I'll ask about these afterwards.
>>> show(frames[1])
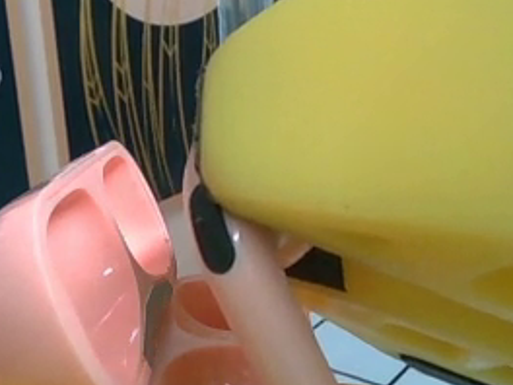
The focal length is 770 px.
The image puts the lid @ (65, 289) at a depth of 0.067 m.
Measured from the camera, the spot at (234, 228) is 0.067 m away.
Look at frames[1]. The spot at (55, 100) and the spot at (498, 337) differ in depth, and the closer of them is the spot at (498, 337).
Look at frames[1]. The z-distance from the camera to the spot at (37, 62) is 0.590 m.
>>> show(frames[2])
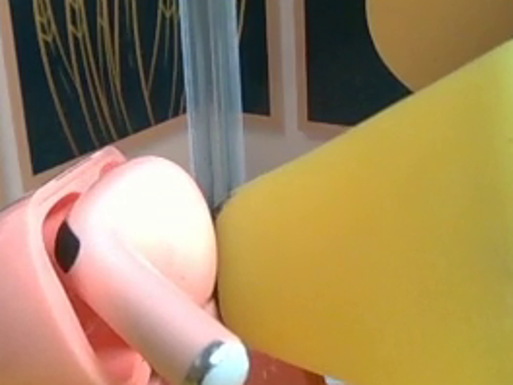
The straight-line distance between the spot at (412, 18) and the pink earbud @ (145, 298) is 0.639 m.
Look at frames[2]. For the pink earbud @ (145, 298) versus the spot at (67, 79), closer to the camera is the pink earbud @ (145, 298).
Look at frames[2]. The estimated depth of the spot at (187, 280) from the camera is 0.074 m.
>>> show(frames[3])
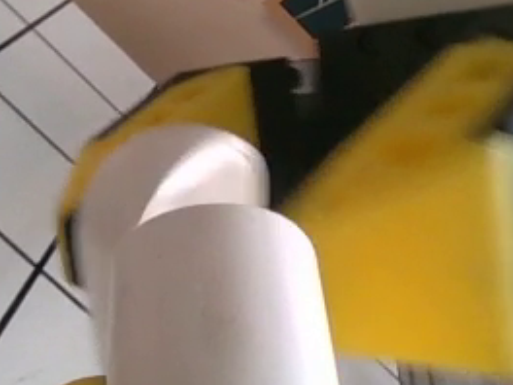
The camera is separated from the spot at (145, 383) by 0.065 m.
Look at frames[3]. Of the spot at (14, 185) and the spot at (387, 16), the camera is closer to the spot at (387, 16).
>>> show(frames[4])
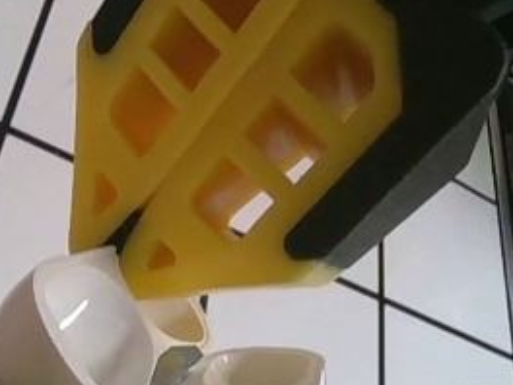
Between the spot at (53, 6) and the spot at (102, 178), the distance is 0.237 m.
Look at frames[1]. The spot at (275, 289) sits 0.068 m from the camera.
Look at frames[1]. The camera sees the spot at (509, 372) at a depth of 0.093 m.
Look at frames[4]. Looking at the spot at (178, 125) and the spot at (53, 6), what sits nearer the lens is the spot at (178, 125).
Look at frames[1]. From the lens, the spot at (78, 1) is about 0.614 m away.
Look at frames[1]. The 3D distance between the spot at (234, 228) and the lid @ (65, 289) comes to 0.016 m.
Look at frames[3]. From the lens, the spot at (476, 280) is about 0.107 m away.
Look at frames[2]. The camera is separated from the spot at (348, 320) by 0.070 m.
